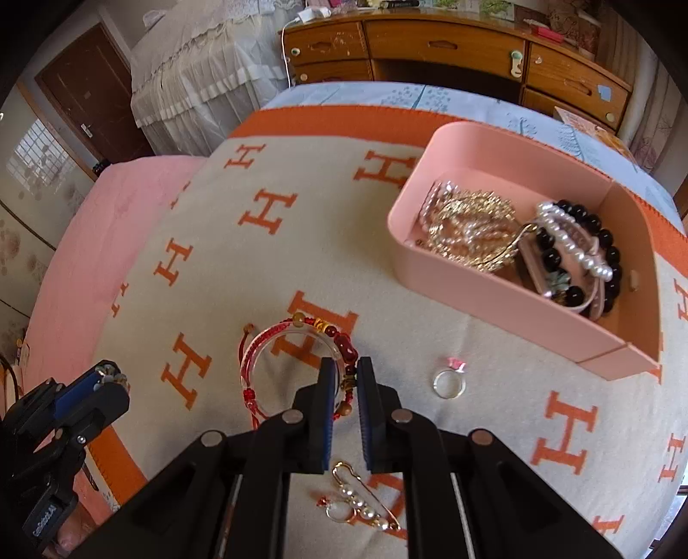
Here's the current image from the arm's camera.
Need depth of the spot at (269, 385) from the camera. (in millimeters)

Roughly 151 millimeters.

Need depth of the spot at (521, 280) from the camera. (in millimeters)

Roughly 135 millimeters.

Need depth of the spot at (157, 396) from the camera. (in millimeters)

Roughly 165 millimeters.

Need depth of the spot at (396, 453) from the camera. (in millimeters)

Roughly 67 millimeters.

Need depth of the spot at (228, 305) from the camera. (in millimeters)

Roughly 182 millimeters.

